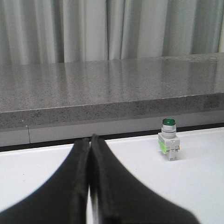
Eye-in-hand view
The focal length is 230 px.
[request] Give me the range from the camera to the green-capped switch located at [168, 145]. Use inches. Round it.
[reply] The depth of the green-capped switch located at [168, 145] is 18 inches.
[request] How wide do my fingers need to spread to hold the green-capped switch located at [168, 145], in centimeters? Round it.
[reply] Side to side, the width of the green-capped switch located at [168, 145] is about 4 centimeters.
